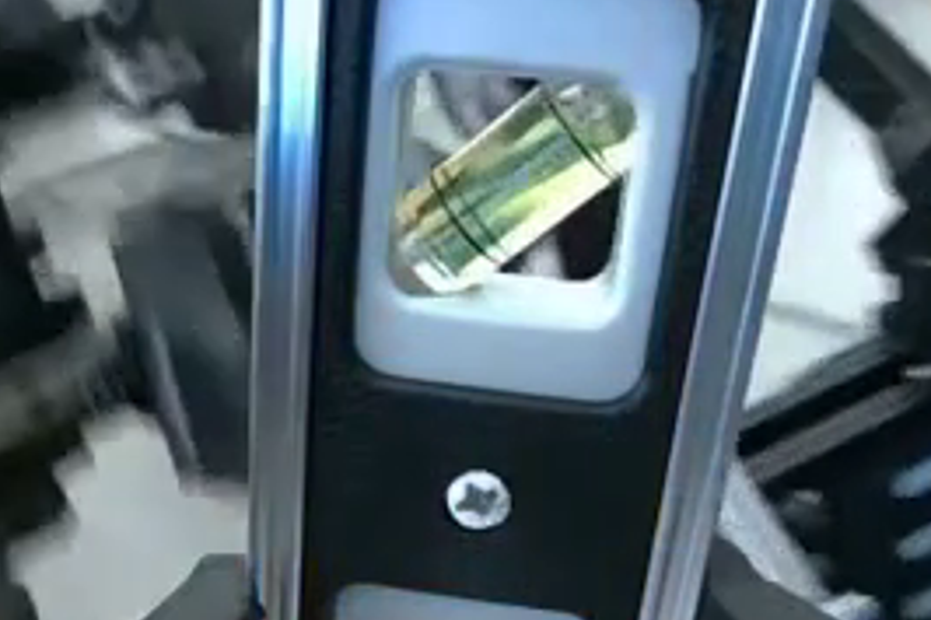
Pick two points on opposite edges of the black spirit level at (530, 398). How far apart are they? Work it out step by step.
Actual size ≈ 3.8 cm
Edges: (254, 388), (736, 407)
Size in the image = √((736 - 254)² + (407 - 388)²) = 482 px
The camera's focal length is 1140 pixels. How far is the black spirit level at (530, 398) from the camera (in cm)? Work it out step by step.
Depth = focal length · actual size / size in the image = 1140 · 3.8 / 482 = 9.0 cm
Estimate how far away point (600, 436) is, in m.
0.089
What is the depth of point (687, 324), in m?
0.085
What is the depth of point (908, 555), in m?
0.652
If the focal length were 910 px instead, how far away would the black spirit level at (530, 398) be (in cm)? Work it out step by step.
Depth = focal length · actual size / size in the image = 910 · 3.8 / 482 = 7.2 cm
